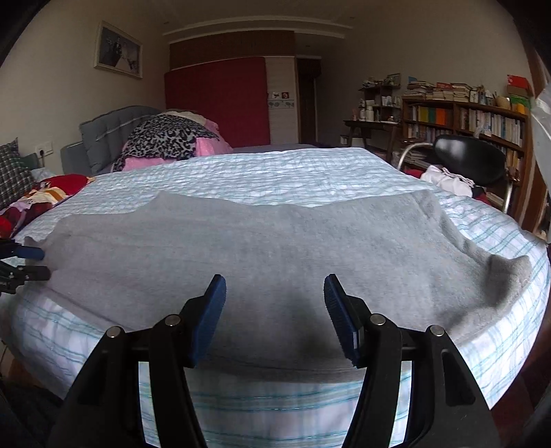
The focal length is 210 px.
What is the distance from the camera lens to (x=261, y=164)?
672 millimetres

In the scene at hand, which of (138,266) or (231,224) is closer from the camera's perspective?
(138,266)

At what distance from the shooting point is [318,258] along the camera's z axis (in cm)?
18.0

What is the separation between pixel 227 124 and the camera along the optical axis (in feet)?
10.553

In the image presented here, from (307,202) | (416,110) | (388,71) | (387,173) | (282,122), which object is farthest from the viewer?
(282,122)

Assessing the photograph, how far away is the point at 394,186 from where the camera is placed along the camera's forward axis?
0.411 m

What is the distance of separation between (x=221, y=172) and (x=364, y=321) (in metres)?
0.635

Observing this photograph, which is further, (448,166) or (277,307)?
(448,166)

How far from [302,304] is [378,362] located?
9.2 centimetres

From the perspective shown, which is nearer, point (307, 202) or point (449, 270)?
point (449, 270)

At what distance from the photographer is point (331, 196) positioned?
0.388m

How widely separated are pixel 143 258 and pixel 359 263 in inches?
8.51

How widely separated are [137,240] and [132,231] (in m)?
0.048

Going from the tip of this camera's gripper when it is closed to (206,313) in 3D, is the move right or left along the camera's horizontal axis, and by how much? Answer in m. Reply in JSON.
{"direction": "left", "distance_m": 0.028}

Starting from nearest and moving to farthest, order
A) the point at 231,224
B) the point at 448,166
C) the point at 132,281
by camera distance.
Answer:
1. the point at 132,281
2. the point at 231,224
3. the point at 448,166

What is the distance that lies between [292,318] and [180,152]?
116.4cm

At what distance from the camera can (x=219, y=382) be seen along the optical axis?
0.097 m

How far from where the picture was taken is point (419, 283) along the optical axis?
13.9 centimetres

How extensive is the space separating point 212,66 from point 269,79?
103.7 centimetres

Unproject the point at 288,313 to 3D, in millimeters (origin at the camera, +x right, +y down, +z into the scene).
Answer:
(10, 60, 134)

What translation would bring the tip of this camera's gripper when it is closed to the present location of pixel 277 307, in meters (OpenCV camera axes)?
(0.002, 0.021, 0.011)

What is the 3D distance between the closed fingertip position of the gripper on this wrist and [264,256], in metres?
0.061

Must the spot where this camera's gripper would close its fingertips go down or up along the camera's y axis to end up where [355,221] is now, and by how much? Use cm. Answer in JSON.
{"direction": "up", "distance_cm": 4.1}

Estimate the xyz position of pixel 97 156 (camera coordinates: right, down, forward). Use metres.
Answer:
(-1.309, -0.514, 1.111)

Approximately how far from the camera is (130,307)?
137 mm

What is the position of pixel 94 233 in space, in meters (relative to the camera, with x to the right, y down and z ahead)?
(-0.307, 0.014, 0.269)

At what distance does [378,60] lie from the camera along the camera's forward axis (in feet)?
7.183
